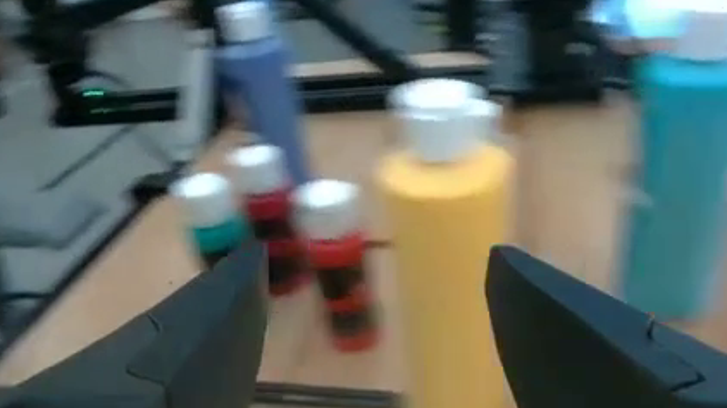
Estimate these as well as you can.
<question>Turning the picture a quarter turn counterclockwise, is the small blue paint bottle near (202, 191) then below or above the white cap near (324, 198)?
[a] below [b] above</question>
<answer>a</answer>
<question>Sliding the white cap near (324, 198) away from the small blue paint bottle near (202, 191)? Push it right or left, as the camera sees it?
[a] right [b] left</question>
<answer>a</answer>
